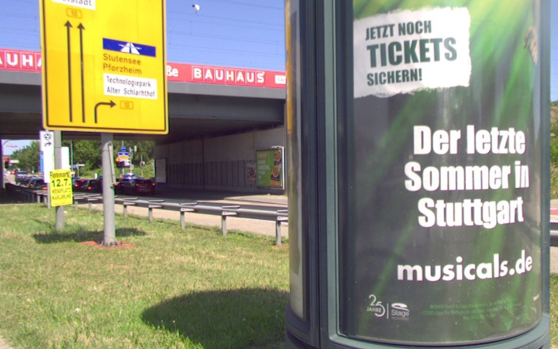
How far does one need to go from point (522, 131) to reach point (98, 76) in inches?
375

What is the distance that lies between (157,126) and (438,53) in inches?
374

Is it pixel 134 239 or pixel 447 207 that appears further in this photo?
pixel 134 239

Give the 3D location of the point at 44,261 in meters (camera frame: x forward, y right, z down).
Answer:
(8.00, -3.69, 1.35)

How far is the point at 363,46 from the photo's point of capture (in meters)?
2.15

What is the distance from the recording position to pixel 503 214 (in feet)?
6.91

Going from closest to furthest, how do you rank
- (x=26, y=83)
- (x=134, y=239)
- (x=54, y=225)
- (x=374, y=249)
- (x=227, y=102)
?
(x=374, y=249) → (x=134, y=239) → (x=54, y=225) → (x=26, y=83) → (x=227, y=102)

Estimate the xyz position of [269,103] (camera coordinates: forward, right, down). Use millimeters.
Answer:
(32748, -556, -4673)

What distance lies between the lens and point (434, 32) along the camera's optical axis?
2075mm

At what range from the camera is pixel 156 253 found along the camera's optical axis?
8.73m

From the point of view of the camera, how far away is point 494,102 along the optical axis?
209 cm

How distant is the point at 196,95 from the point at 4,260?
837 inches

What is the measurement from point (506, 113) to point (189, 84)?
27464 millimetres

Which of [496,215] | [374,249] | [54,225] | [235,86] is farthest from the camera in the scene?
[235,86]

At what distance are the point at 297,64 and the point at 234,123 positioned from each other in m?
31.2

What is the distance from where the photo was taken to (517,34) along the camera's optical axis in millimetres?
2110

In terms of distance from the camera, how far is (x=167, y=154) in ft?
173

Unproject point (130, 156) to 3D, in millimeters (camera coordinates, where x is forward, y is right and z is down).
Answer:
(78691, -23318, -2712)

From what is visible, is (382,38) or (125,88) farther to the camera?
(125,88)

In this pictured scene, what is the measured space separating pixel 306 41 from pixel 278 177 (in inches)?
1183

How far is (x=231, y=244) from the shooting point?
9.82 m

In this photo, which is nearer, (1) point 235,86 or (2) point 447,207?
(2) point 447,207

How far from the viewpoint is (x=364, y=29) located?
2136 mm
